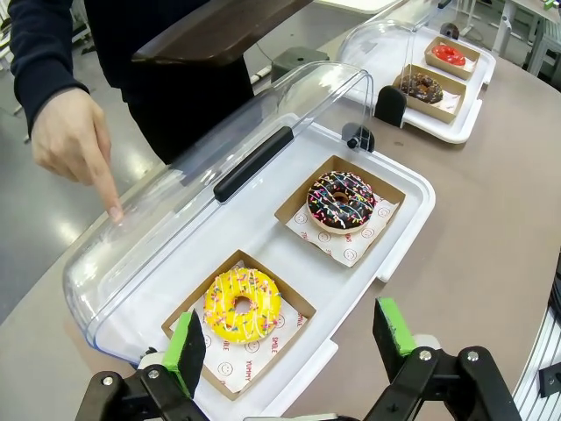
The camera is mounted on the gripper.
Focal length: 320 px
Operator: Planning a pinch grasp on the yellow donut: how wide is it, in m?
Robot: About 0.091 m.
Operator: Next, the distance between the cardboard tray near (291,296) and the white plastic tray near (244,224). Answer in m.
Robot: Around 0.136 m, point to point.
